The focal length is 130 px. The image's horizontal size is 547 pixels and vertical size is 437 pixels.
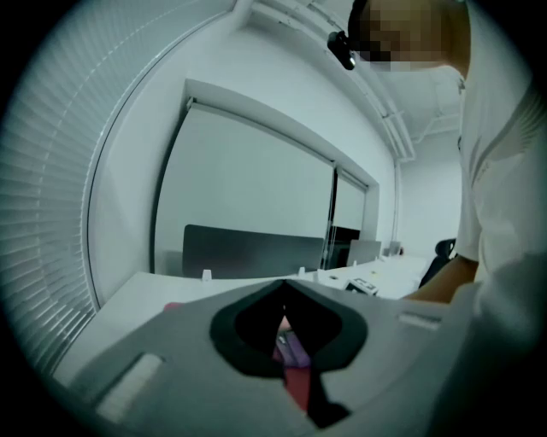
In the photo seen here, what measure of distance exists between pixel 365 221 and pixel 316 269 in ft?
4.52

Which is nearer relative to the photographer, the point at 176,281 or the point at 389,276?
the point at 176,281

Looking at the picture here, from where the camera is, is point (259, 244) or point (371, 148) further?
point (371, 148)

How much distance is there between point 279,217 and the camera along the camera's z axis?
3.072ft

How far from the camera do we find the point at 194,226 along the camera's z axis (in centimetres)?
49.7

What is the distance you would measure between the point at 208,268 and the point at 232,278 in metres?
0.13

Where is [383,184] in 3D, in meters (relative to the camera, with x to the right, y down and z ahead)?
(1.743, -0.529, 1.747)

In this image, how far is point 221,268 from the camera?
56.2 centimetres

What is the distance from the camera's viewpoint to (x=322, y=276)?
0.76 meters

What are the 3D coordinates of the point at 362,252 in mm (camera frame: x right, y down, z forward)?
(893, 373, 1185)

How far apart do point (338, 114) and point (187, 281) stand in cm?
186.9

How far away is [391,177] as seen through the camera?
2.11 metres

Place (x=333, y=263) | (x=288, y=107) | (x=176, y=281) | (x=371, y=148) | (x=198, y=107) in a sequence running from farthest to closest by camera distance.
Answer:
(x=371, y=148) > (x=333, y=263) > (x=288, y=107) > (x=198, y=107) > (x=176, y=281)

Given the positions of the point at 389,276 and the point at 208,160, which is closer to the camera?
the point at 208,160

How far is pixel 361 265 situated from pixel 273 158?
128.7 cm

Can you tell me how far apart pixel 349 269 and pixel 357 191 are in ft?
3.75

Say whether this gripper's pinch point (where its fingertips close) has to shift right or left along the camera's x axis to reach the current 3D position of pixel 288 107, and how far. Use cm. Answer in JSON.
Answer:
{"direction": "right", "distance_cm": 7.3}

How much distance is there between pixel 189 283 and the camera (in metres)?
0.46

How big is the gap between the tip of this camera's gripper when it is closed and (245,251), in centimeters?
54.5

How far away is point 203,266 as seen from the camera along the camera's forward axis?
0.52 meters

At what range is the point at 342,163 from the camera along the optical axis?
4.225ft

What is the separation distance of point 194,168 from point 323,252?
4.188 ft

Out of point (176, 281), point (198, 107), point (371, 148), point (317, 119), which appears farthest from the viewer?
point (371, 148)

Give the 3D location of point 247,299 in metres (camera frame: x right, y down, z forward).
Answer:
(-0.019, 0.053, 0.073)

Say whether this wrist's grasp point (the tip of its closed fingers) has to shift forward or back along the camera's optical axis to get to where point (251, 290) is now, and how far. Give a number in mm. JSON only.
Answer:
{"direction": "back", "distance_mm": 25}

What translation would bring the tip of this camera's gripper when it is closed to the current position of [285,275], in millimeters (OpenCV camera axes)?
(38, 302, 630)

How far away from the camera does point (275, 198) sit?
91.4 cm
